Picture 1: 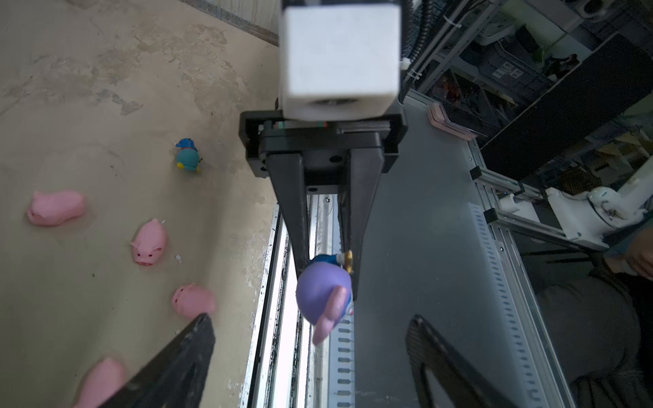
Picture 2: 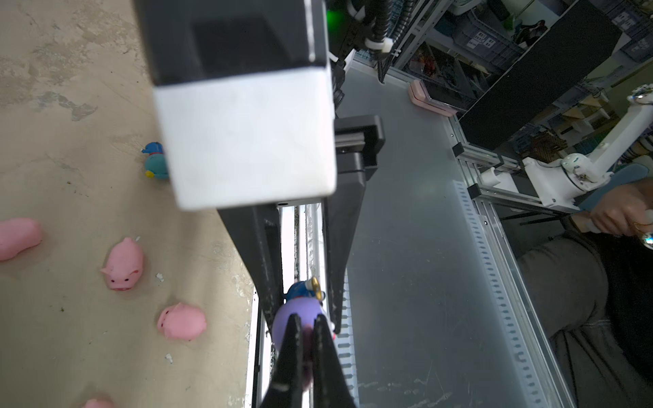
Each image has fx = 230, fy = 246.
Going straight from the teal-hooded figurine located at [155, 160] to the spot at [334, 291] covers 29 cm.
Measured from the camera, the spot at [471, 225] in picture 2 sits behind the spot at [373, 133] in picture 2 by 42 cm.
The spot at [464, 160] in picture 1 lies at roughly 66 cm from the camera.
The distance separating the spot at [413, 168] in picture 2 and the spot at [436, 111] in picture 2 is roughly 26 cm.
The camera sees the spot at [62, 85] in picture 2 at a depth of 32 cm.
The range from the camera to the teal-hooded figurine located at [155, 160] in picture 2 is 30 cm.
